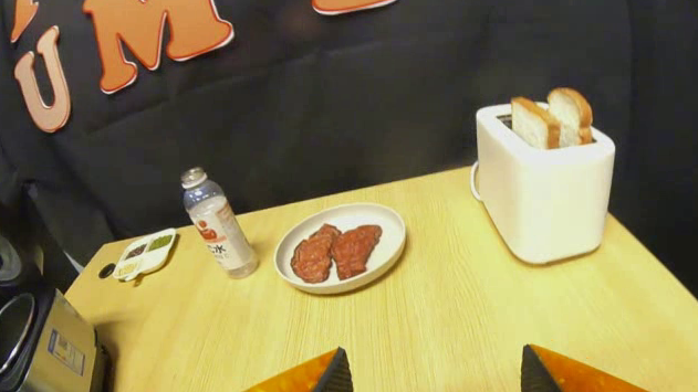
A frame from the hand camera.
### what is distance of the small bottle at (219, 224) to the camera
[m] No need to be exact. Digits only.
0.50

### Tell me by how much the little sauce dish at (145, 255) is farther from the camera than the white toaster at (543, 191). [m] No need to be exact. Digits only.
0.38

### Depth to pixel (402, 21), please. [m] No need to be exact. Digits only.
0.56

